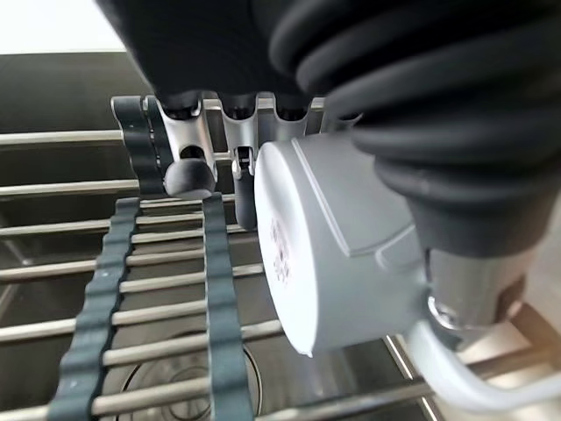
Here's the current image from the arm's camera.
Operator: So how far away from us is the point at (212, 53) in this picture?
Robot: About 2.7 inches.
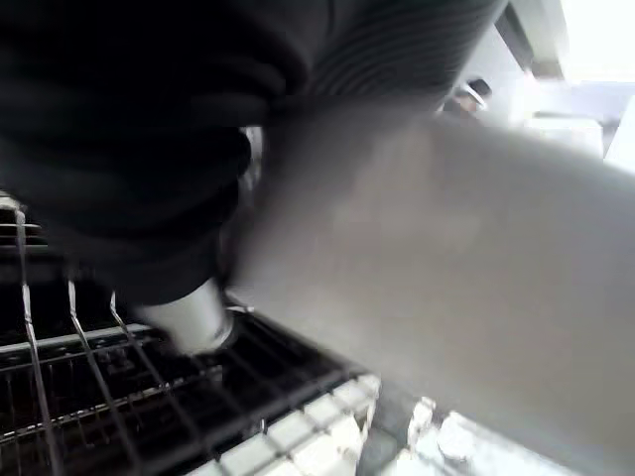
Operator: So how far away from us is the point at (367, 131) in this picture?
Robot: About 2.8 inches.
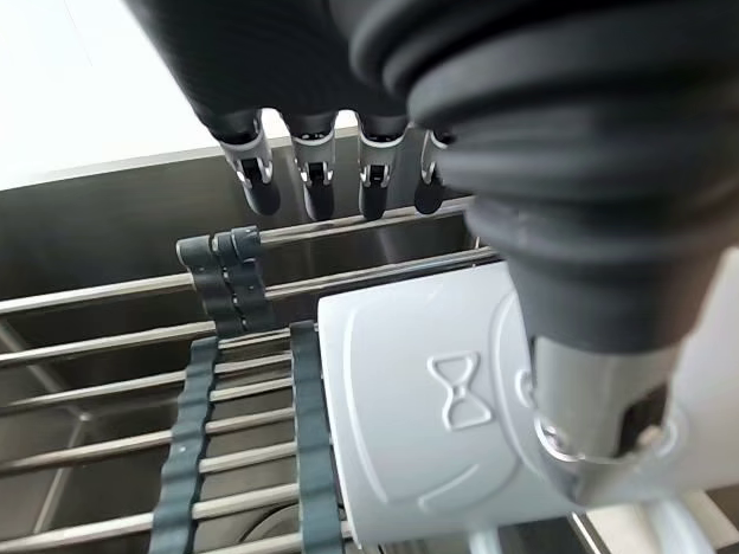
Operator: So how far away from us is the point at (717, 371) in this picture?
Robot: About 3.5 inches.
